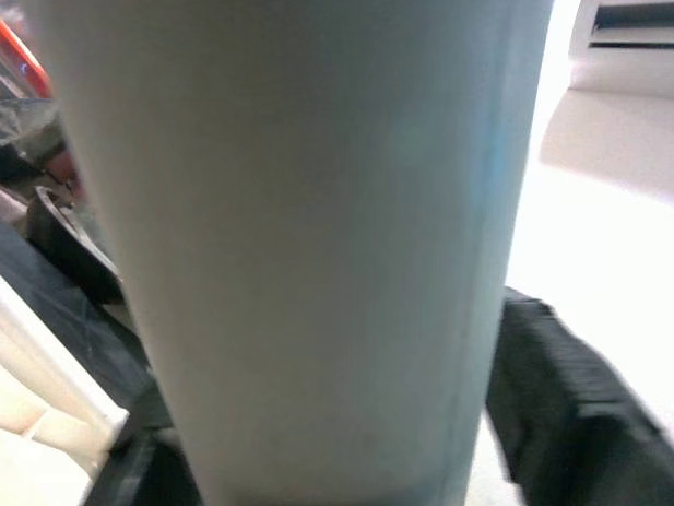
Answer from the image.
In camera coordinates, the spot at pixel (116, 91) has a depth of 44 mm.
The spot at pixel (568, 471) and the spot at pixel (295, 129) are 60 mm apart.
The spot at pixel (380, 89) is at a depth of 42 mm.
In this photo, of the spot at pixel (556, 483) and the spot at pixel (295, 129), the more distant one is the spot at pixel (556, 483).
